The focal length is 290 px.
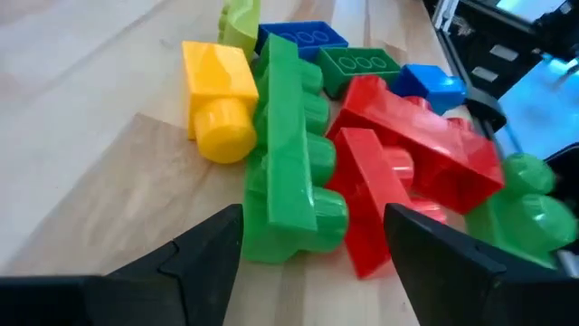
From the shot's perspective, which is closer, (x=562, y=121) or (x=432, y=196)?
(x=432, y=196)

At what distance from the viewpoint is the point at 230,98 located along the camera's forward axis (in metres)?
0.131

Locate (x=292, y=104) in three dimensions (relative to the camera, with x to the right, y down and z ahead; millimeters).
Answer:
(1, -28, 137)

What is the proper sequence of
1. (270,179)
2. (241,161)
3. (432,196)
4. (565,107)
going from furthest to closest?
(565,107) → (432,196) → (241,161) → (270,179)

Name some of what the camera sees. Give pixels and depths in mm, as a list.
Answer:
- long green brick [289,167]: 110 mm

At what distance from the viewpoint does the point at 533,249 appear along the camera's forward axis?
0.142 meters

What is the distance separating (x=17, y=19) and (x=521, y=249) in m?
0.297

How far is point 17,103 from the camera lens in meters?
0.131

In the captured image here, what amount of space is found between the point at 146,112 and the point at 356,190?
0.370 ft

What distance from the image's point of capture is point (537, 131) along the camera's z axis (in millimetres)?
2295

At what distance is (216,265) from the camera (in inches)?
3.00

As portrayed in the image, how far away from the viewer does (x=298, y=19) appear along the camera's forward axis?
280 millimetres

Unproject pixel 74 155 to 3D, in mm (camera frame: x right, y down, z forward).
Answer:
(-93, -4, 124)

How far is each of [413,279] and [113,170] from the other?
123 millimetres

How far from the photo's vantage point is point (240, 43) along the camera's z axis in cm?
17.3

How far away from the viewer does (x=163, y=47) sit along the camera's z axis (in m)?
0.189

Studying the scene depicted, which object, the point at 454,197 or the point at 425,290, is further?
the point at 454,197

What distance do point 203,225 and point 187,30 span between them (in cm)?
17.7
